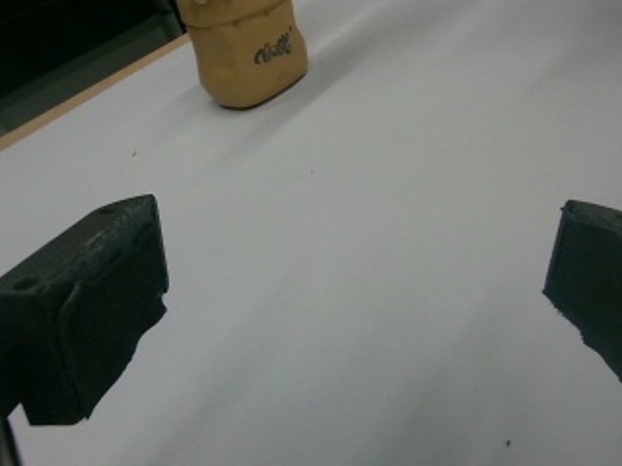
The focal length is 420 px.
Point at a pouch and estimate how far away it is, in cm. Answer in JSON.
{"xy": [247, 53], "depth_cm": 28.5}
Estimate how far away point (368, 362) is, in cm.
15.1
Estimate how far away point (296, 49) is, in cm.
31.1
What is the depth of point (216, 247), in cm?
21.2
